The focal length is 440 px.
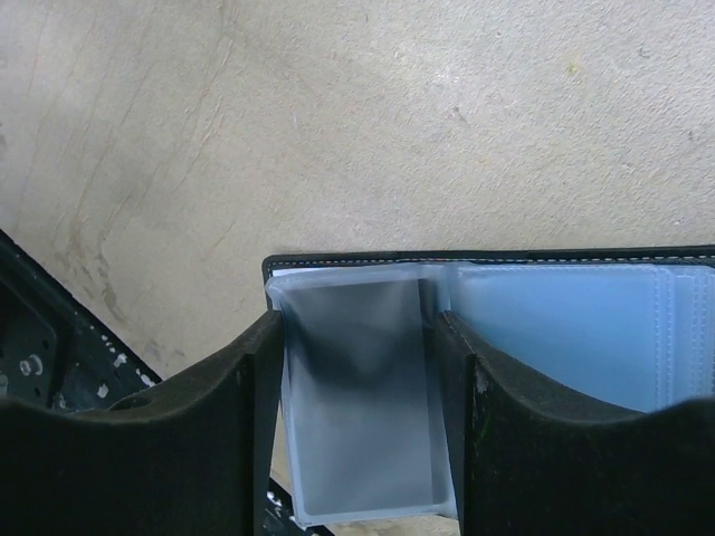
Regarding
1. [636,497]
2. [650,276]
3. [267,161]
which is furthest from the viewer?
[267,161]

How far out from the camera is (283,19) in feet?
0.512

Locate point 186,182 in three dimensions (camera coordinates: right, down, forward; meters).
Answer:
(-0.080, -0.041, 0.195)

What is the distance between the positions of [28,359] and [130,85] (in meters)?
0.191

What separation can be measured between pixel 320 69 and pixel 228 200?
67 mm

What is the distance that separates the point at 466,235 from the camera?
144 millimetres

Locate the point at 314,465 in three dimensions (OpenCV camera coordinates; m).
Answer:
(-0.018, 0.070, 0.159)

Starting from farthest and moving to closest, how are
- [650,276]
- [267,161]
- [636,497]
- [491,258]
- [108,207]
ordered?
[108,207]
[267,161]
[491,258]
[650,276]
[636,497]

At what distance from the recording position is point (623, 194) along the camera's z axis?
0.398ft

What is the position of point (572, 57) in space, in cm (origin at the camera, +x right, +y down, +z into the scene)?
(5.7, -6.0, 12.0)

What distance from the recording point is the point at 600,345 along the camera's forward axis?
4.93 inches

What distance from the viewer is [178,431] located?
0.200ft

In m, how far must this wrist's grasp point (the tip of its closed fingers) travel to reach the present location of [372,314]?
0.004

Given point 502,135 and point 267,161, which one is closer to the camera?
point 502,135

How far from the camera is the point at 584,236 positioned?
128mm

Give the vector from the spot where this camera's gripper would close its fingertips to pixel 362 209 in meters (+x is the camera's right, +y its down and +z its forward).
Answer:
(0.000, -0.039, 0.009)

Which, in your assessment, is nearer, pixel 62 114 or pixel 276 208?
pixel 276 208

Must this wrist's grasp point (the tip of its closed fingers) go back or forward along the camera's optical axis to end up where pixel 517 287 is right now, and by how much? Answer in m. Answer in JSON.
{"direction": "back", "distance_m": 0.018}

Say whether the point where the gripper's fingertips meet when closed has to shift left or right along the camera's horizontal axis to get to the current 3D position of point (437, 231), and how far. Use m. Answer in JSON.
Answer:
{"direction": "right", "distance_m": 0.026}

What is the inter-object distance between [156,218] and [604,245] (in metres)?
0.189

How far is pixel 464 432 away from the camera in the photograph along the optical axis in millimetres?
104

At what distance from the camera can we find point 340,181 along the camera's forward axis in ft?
0.526

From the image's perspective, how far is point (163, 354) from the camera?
0.230 meters

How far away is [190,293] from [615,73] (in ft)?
0.617

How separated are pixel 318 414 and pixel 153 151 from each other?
0.461 ft

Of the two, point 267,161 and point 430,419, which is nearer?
point 430,419

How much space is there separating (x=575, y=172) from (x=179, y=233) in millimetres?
167
